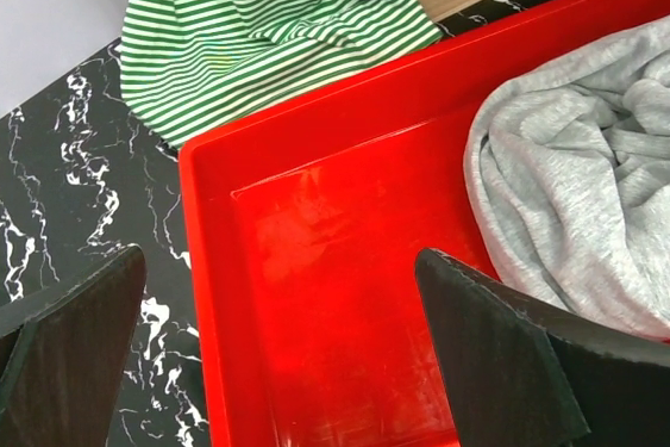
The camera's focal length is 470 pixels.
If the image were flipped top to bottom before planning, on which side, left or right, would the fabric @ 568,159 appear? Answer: right
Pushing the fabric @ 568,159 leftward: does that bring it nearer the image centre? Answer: yes
